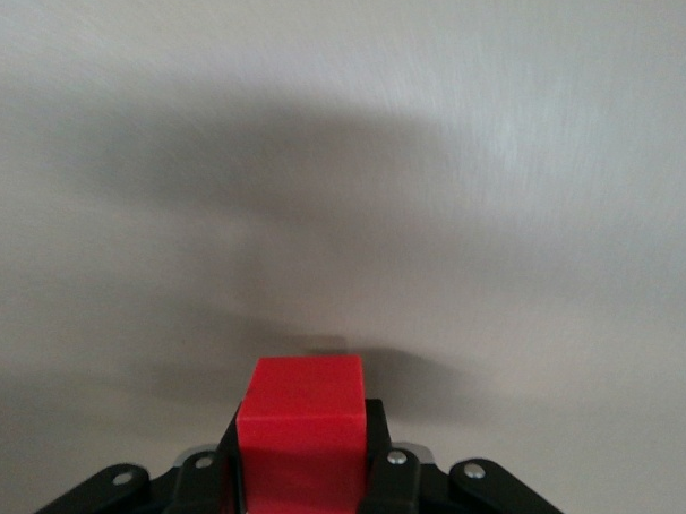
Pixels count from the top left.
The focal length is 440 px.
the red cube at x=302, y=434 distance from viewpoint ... 119 millimeters
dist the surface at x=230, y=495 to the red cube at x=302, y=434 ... 24 millimeters
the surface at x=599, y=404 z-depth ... 166 millimeters
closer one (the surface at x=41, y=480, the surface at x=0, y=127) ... the surface at x=0, y=127
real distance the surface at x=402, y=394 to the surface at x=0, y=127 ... 173 millimeters
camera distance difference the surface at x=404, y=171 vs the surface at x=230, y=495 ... 33 millimeters
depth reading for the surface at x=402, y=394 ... 169 millimeters
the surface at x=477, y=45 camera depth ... 136 millimeters
